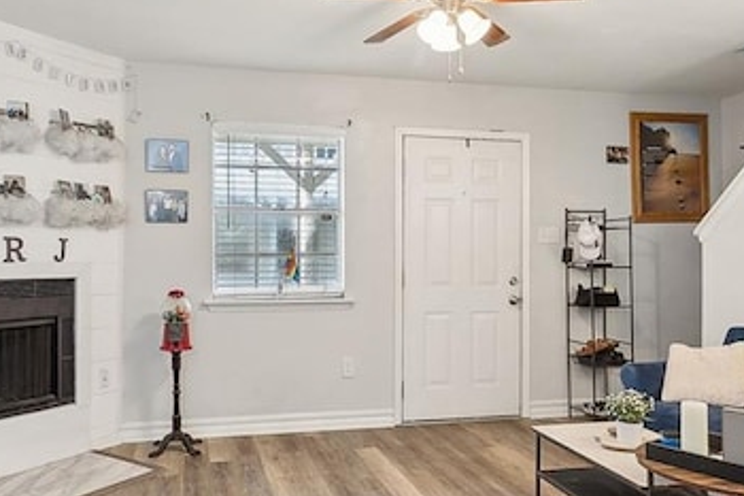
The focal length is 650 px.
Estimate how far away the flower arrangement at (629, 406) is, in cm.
292.6
